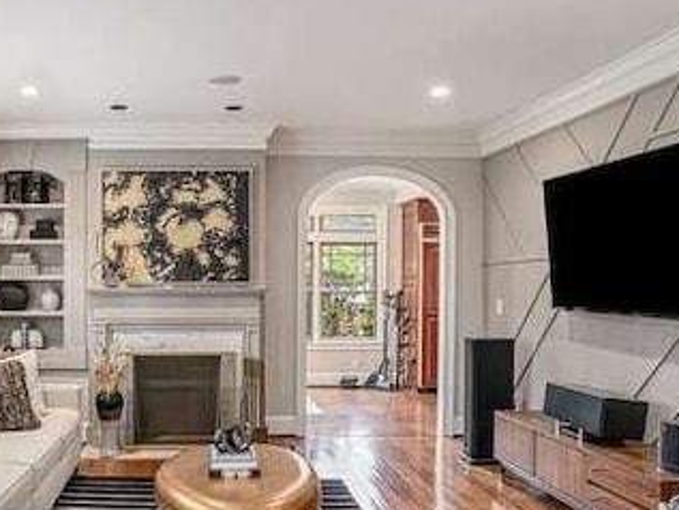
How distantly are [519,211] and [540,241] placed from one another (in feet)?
1.52

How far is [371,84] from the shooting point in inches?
206

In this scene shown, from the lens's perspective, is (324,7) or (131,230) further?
(131,230)

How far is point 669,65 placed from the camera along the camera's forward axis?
4.50 meters

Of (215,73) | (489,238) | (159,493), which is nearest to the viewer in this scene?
(159,493)

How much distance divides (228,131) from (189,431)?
2555 millimetres

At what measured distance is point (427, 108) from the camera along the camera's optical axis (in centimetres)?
600

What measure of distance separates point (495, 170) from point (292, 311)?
2.16m

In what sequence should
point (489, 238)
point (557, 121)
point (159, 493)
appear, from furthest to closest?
point (489, 238)
point (557, 121)
point (159, 493)

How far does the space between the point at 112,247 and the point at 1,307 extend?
3.61 feet

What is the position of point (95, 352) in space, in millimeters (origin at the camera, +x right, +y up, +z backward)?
(-2069, -823, -6308)

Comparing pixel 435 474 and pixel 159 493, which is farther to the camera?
pixel 435 474

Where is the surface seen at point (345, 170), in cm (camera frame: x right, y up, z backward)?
(4, 75, -699)

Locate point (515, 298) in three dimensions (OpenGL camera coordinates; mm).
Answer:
(1423, -369, -6558)

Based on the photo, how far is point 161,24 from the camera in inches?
153

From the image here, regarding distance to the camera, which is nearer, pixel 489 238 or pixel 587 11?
pixel 587 11

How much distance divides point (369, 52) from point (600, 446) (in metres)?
2.60

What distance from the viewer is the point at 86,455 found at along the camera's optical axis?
579 cm

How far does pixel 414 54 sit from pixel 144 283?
305cm

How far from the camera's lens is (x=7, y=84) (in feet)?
16.2

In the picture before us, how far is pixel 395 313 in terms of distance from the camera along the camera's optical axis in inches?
415

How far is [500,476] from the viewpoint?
5670 millimetres

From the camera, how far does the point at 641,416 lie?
15.1 ft
